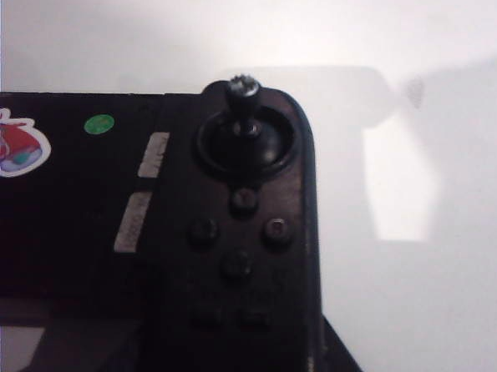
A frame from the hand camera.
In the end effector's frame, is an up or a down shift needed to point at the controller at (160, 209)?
up
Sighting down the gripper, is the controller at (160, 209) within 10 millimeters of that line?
no
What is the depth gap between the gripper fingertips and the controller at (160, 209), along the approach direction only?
1.2 centimeters
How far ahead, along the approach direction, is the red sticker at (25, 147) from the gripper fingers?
4.5 centimeters
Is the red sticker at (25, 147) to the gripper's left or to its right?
left
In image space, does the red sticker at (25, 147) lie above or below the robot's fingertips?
above
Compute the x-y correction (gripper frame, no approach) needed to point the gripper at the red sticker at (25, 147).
7.1 centimeters to the left, 2.4 centimeters up
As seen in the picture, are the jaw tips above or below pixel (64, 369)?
above
